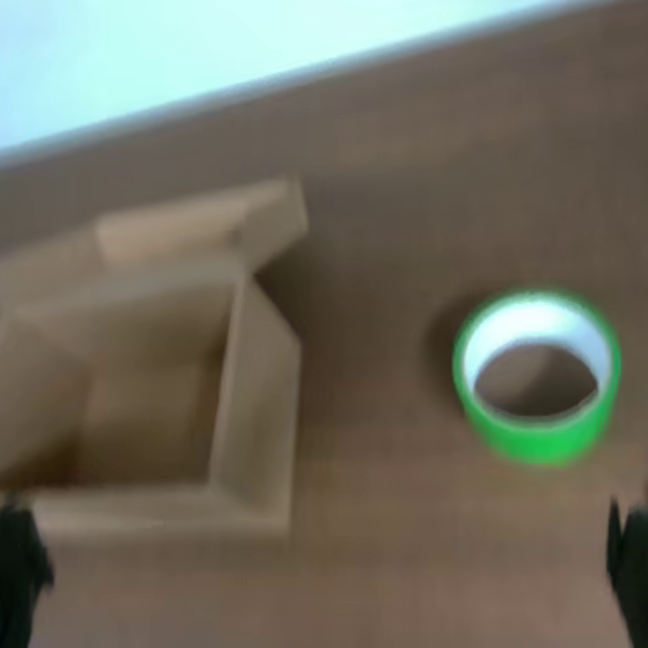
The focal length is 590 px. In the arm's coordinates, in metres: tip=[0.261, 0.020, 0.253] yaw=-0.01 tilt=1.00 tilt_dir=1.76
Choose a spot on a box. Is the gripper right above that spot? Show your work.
Box: pixel (126, 423)
Where the gripper would land: (480, 632)
Gap right in the picture ~ -0.253 m
Gap up in the picture ~ 0.145 m
Picture right, in the arm's axes = (cos(yaw), sin(yaw)) = (cos(-0.01), sin(-0.01)) = (1.000, -0.010)
Picture up, in the arm's axes = (-sin(yaw), cos(yaw)) = (0.010, 1.000)
Move = gap right * picture right + gap up * picture up = -0.253 * (1.000, -0.010) + 0.145 * (0.010, 1.000) = (-0.252, 0.148) m
Goal = tip + move = (0.261, 0.020) + (-0.252, 0.148) = (0.009, 0.168) m
Length of the move = sqrt((-0.252)**2 + 0.148**2) = 0.292 m
Lined up (within 0.02 m)? 0.292 >= 0.02, so no
